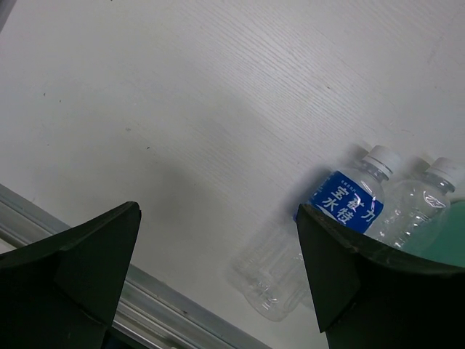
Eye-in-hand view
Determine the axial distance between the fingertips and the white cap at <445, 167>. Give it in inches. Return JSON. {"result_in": 4.1}
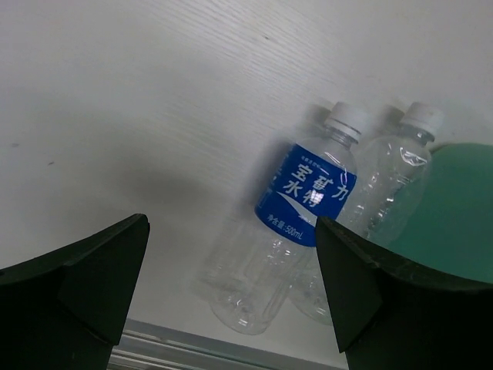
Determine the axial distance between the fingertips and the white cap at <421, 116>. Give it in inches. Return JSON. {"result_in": 4.6}
